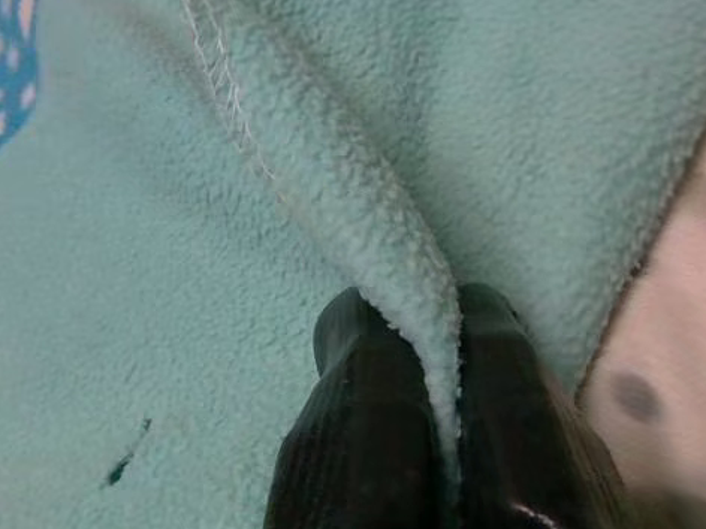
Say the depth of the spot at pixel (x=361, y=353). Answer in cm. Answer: 6.9 centimeters
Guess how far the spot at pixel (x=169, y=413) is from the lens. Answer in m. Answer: 0.107 meters
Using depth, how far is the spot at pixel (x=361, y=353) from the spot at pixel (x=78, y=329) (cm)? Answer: 7.6 centimeters
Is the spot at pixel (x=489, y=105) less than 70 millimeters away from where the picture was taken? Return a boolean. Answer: false
